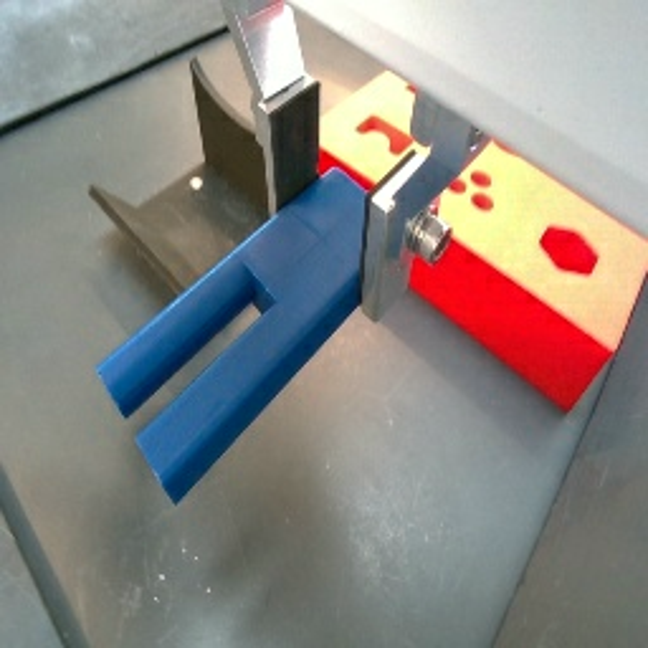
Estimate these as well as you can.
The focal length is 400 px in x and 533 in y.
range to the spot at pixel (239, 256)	13.1 cm
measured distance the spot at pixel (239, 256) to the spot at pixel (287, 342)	3.2 cm
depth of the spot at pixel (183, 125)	39.5 cm
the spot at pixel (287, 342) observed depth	11.5 cm
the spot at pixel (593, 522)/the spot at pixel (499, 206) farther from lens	the spot at pixel (499, 206)
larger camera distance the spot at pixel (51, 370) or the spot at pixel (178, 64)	the spot at pixel (178, 64)
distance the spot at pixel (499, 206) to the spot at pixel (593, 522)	15.1 cm
